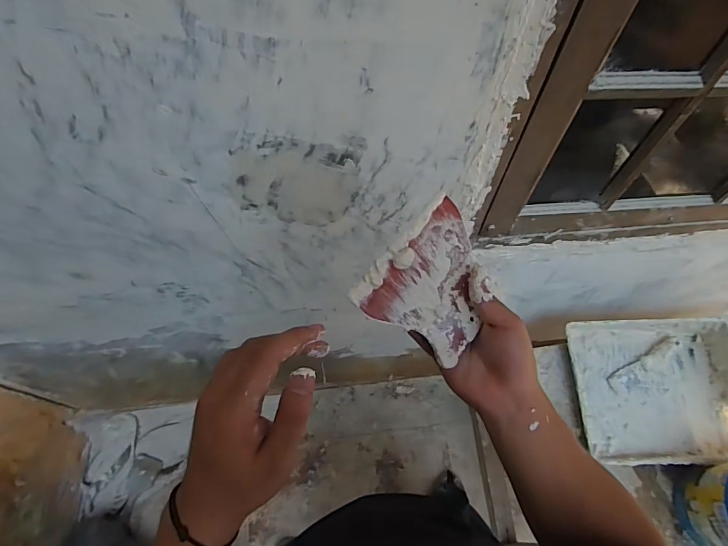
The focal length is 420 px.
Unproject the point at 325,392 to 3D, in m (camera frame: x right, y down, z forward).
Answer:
(-0.115, 0.390, 1.368)

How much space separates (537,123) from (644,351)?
0.652 m

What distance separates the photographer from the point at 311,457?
127.6 cm

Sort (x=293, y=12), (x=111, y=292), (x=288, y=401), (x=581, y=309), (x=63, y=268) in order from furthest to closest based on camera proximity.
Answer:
(x=581, y=309) > (x=111, y=292) > (x=63, y=268) > (x=293, y=12) > (x=288, y=401)

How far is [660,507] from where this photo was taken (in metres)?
0.758

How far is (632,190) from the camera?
3.547ft

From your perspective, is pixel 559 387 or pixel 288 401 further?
pixel 559 387

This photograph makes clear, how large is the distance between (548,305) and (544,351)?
11.8cm

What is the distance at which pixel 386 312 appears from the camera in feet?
1.035

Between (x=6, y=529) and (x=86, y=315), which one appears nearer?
(x=86, y=315)

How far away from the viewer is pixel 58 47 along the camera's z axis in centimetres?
36.0

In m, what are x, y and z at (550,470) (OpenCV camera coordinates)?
(0.152, 0.160, 0.324)

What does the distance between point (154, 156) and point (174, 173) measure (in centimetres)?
2.9

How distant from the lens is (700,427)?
0.807 meters

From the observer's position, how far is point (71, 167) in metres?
0.473

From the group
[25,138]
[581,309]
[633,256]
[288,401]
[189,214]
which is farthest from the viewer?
[581,309]

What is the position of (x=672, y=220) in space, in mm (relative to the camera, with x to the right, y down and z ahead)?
(541, -91, 687)

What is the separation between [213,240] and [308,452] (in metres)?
0.905

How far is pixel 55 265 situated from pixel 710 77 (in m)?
0.867

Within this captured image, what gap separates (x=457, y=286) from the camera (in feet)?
1.120

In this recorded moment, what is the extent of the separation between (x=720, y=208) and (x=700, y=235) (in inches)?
4.28

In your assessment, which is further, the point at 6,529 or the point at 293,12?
the point at 6,529

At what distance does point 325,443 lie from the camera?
128.2 cm
